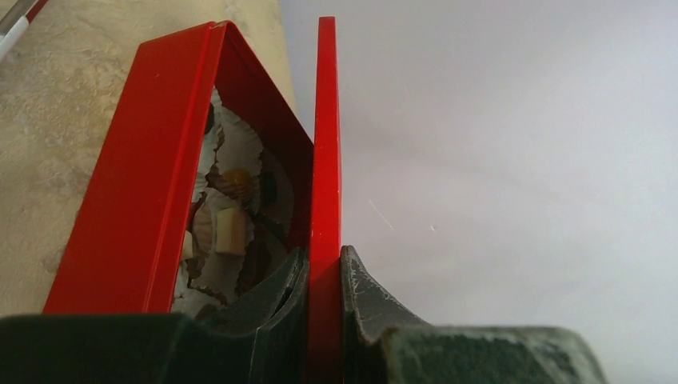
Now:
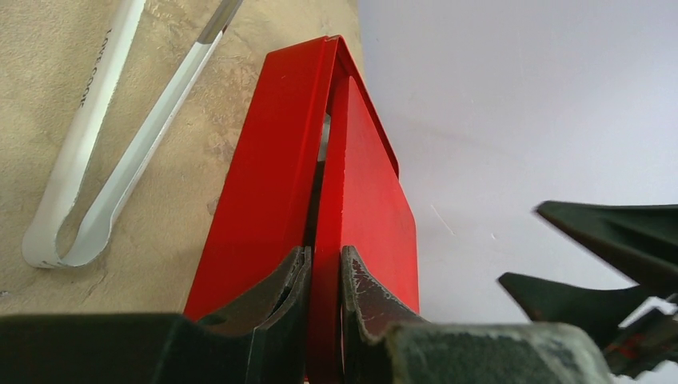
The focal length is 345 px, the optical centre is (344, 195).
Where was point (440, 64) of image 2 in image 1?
[370, 48]
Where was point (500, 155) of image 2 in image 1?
[436, 144]
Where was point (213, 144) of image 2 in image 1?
[48, 175]
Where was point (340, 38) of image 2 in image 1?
[228, 24]
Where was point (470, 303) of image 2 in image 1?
[414, 298]
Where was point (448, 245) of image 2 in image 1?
[388, 240]
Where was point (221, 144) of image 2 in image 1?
[64, 173]
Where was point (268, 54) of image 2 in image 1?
[141, 45]
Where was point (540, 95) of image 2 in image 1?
[472, 80]
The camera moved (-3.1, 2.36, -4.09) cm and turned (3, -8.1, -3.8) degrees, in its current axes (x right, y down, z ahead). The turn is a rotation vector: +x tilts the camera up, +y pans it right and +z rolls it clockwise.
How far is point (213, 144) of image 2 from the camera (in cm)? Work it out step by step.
In image 1: (48, 175)
Lens distortion: small
With the camera's turn undone = (48, 175) rotated by (-3, 8.1, 3.8) degrees = (126, 178)
Parallax in x = 126 - 213 = -87 px
Pixels from centre = 126 - 344 = -218 px
Depth = (focal length × move right - pixels from centre × move ahead) / parallax = (345 × (-3.1) - (-218) × (-4.09)) / (-87) = (-1069.5 - 891.62) / (-87) = -1961.12 / (-87) = 22.5 cm
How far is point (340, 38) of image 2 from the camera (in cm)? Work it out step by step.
In image 1: (228, 24)
Lens distortion: small
With the camera's turn undone = (228, 24) rotated by (-3, 8.1, 3.8) degrees = (292, 46)
Parallax in x = 292 - 340 = -48 px
Pixels from centre = 292 - 344 = -52 px
Depth = (focal length × move right - pixels from centre × move ahead) / parallax = (345 × (-3.1) - (-52) × (-4.09)) / (-48) = (-1069.5 - 212.68) / (-48) = -1282.18 / (-48) = 26.7 cm
